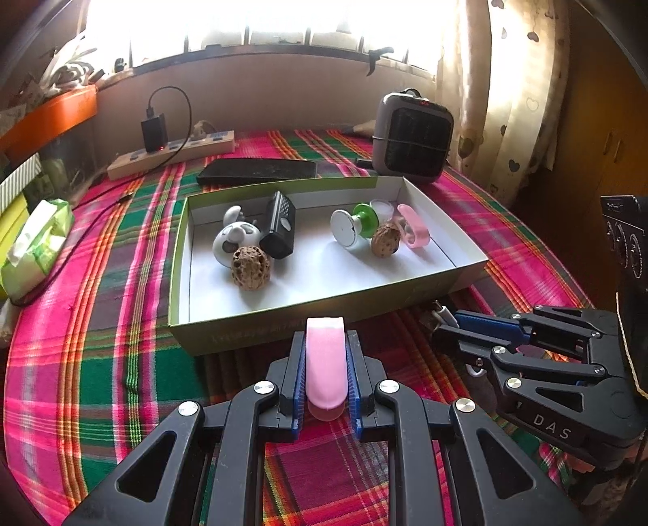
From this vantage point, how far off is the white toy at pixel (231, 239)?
The white toy at pixel (231, 239) sits about 7.2 in away.
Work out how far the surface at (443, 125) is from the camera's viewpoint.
Looks like 11.0 in.
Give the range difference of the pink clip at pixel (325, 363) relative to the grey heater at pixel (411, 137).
Something like -7.7 in.
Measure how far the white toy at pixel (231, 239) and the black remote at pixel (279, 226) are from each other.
It comes to 1.5 in.
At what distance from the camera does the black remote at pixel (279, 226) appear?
The camera is 7.5 in from the black remote at pixel (279, 226).
